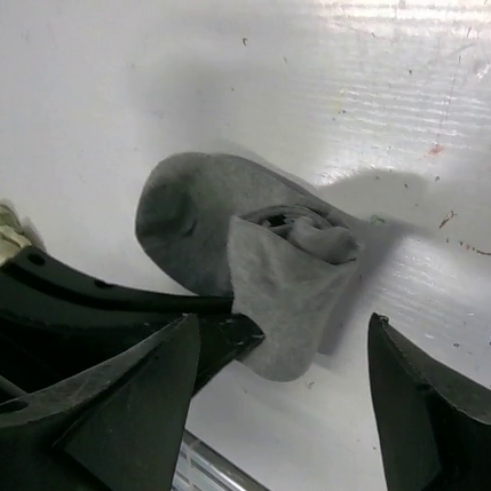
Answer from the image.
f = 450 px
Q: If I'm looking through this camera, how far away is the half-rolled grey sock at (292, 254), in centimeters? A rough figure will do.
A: About 18 cm.
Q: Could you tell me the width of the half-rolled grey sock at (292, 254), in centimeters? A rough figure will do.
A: It measures about 5 cm.
